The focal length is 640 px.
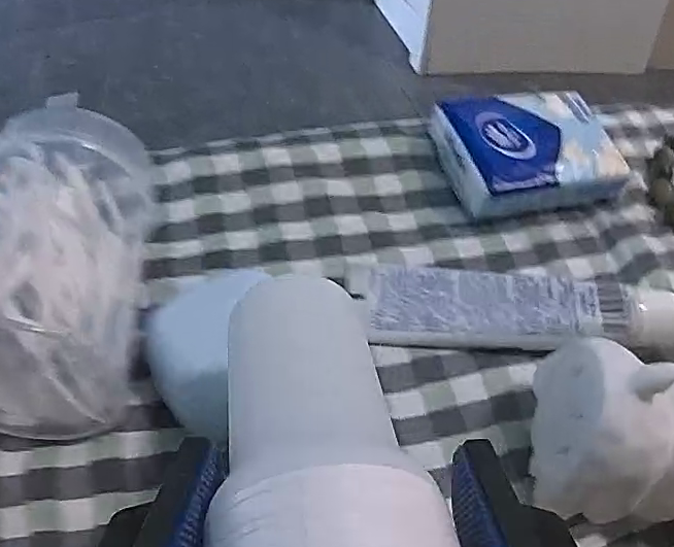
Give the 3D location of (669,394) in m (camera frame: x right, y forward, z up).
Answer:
(0.086, 0.146, -0.030)

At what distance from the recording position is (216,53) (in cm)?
130.4

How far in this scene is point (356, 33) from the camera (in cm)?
139.1

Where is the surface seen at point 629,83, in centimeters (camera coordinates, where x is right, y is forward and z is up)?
(69.8, 136.2, 45.8)

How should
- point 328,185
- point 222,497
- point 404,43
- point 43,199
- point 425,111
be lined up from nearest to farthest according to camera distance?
point 222,497 < point 43,199 < point 328,185 < point 425,111 < point 404,43

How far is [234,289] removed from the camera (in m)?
0.188

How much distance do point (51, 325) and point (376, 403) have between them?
104 millimetres

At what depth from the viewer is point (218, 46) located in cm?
131.9

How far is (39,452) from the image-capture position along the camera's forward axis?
16.7cm

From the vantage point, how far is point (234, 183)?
241mm

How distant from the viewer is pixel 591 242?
0.238 m

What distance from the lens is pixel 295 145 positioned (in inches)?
10.05

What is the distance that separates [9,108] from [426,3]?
880 millimetres

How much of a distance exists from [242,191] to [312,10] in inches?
53.71

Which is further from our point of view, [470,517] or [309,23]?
[309,23]

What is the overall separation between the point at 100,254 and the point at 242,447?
105 mm

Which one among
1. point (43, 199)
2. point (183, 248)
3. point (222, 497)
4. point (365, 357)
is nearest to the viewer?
point (222, 497)

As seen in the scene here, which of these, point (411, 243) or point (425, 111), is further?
point (425, 111)

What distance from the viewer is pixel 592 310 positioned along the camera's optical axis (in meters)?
0.199

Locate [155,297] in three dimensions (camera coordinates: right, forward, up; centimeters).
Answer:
(-6.1, 20.8, -0.8)

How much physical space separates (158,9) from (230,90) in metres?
0.446

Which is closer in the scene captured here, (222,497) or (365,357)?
(222,497)

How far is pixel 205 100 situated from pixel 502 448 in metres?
1.113
